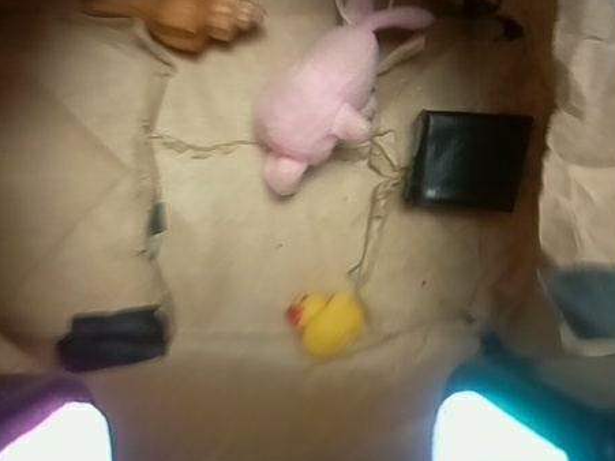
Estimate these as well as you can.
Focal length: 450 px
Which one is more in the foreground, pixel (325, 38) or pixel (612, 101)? pixel (612, 101)
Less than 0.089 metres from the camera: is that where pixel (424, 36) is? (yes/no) No
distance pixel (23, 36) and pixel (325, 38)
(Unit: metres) 0.144
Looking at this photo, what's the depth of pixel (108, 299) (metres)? 0.207
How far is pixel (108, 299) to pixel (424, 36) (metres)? 0.197
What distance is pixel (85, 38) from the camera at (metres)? 0.203
